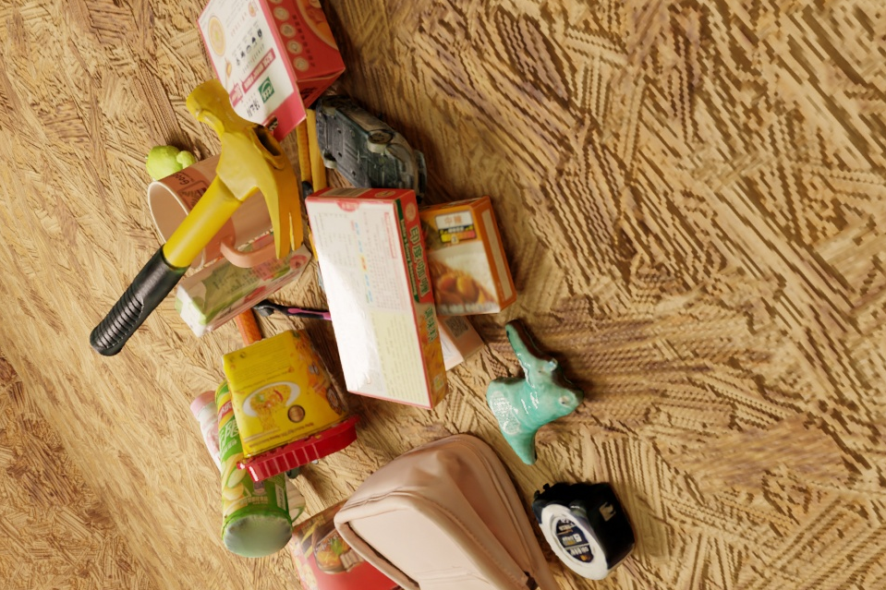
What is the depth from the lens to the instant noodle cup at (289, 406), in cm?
83.1
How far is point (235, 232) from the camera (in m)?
0.695
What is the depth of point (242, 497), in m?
0.882
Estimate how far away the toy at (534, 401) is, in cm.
59.5
